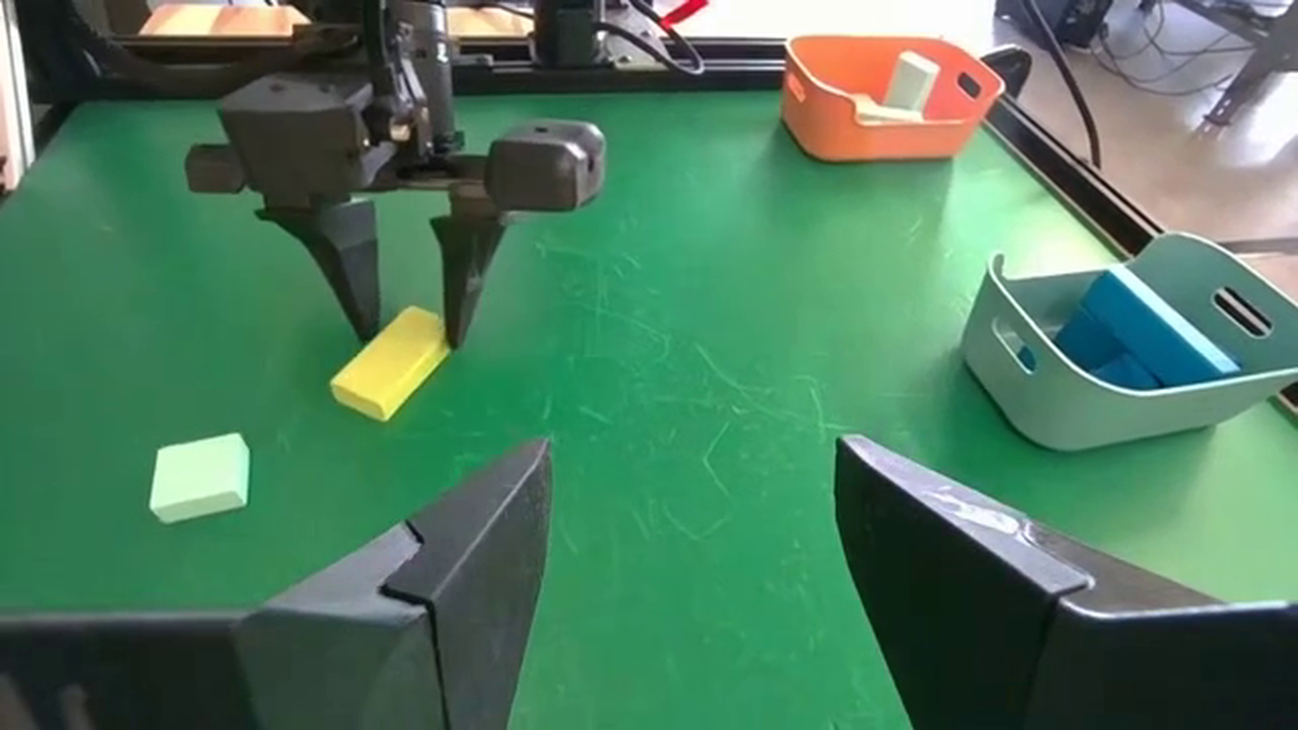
Which way would a fan aimed from the blue block @ (1157, 333) at the pale mint block @ (199, 469) push the air, left or right as seen by the camera?
Left.

In image pixels, stepping by dx = x of the blue block @ (1157, 333) minus x of the pale mint block @ (199, 469) moves you which way, left or right?
Right.

